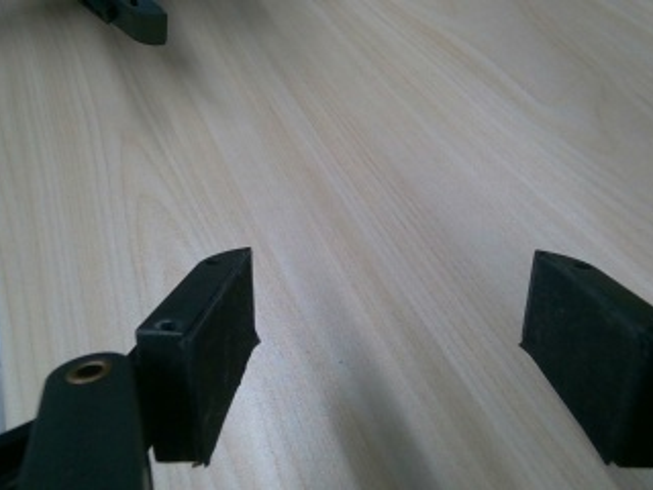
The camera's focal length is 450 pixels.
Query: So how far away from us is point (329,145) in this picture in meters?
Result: The depth is 0.19 metres.
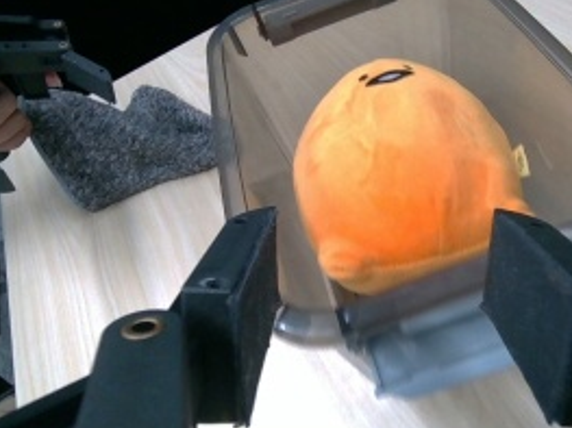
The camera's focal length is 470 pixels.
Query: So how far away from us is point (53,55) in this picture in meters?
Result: The depth is 0.34 metres.
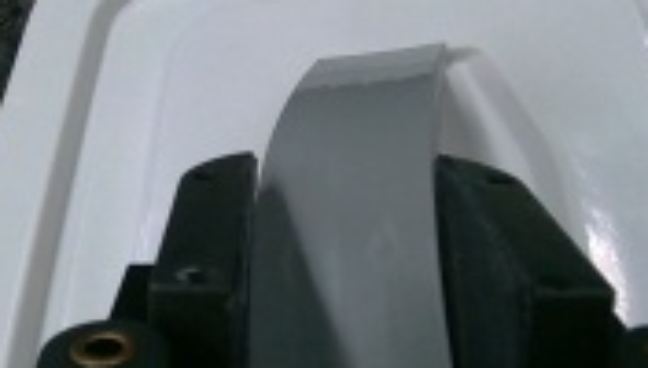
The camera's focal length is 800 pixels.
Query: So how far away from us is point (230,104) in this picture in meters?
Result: The depth is 0.17 metres.
